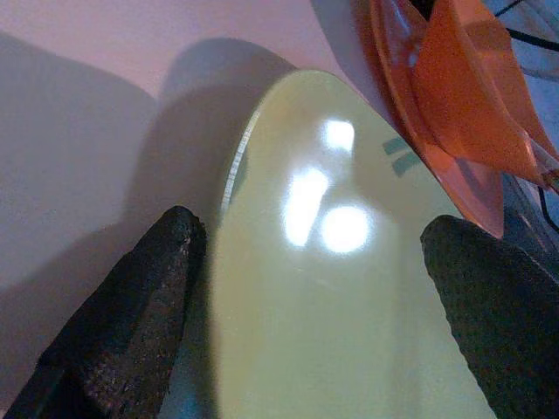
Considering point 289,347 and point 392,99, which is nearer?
point 289,347

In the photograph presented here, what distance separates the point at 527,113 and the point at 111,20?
0.34 m

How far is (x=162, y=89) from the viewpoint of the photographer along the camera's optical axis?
11.6 centimetres

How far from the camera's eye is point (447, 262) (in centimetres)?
9.1

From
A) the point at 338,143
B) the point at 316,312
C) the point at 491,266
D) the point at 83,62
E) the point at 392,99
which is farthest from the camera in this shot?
the point at 392,99

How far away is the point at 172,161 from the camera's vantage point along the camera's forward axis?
110 millimetres

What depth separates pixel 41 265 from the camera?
0.268ft

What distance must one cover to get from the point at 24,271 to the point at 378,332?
0.429 feet

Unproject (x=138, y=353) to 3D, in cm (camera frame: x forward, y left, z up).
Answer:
(6.1, 2.5, -2.4)

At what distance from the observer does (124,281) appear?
6.7 centimetres

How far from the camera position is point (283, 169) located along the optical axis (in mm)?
132

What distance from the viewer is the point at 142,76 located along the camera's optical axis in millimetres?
113

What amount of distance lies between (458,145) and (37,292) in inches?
9.91

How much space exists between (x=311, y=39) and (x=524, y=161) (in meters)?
0.15

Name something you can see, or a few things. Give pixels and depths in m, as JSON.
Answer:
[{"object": "plate", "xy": [349, 289], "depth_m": 0.149}]

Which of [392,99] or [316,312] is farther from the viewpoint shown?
[392,99]

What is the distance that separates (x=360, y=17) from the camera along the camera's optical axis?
9.22 inches

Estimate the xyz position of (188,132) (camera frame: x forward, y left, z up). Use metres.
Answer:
(0.117, 0.031, 0.026)
